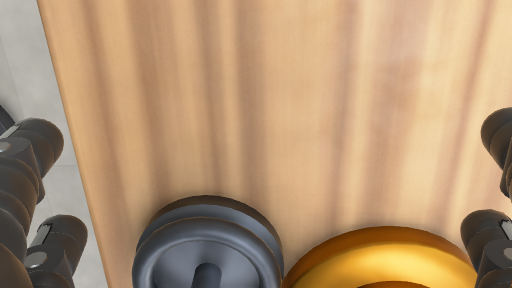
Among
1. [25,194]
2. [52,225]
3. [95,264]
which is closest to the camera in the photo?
[25,194]

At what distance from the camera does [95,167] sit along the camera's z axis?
27.8cm

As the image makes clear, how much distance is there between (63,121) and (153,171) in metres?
0.913

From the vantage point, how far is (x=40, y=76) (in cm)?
102.2

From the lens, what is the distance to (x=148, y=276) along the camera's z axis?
0.276m

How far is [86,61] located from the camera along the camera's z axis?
0.811 feet

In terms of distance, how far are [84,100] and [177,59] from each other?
0.223ft

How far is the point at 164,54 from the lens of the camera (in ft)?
0.800

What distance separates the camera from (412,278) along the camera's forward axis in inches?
10.85

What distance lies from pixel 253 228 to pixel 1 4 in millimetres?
986

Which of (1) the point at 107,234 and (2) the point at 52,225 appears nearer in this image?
(2) the point at 52,225

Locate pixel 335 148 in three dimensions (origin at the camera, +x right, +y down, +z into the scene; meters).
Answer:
(0.053, 0.003, 0.266)

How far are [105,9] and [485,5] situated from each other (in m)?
0.217

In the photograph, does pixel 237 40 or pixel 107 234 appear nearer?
pixel 237 40

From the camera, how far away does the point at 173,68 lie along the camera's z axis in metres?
0.247

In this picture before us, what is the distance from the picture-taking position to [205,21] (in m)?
0.235

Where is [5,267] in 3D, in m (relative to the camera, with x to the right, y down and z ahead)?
(-0.040, 0.020, 0.064)

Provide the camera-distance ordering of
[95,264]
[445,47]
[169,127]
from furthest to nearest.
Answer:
1. [95,264]
2. [169,127]
3. [445,47]

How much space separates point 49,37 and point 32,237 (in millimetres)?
1196

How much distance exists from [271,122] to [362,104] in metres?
0.058

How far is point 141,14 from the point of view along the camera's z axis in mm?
235

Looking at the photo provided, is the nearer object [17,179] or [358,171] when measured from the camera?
[17,179]

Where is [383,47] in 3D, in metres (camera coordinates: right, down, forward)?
(0.075, -0.057, 0.238)
